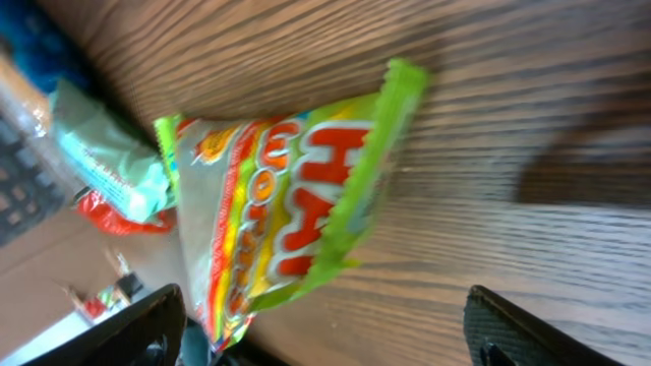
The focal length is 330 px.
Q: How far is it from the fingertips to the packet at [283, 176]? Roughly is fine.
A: Around 39 millimetres.
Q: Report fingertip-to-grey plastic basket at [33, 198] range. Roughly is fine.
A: Around 434 millimetres.
